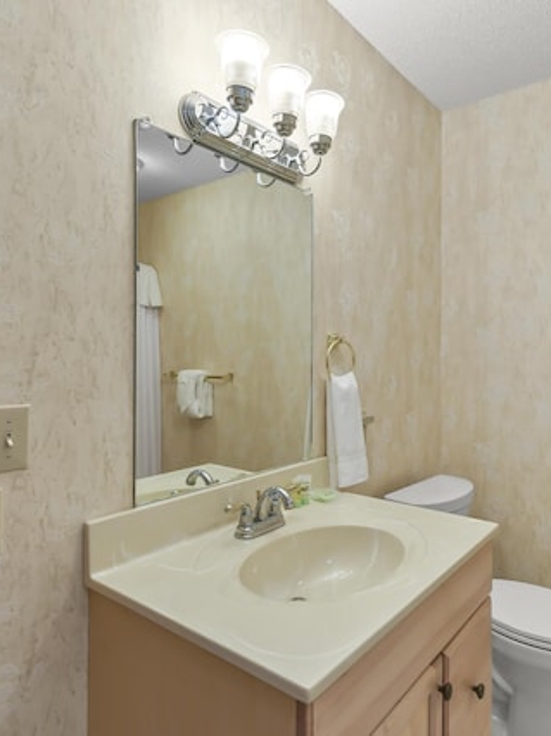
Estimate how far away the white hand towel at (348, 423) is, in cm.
152.4
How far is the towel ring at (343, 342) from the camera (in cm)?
157.5
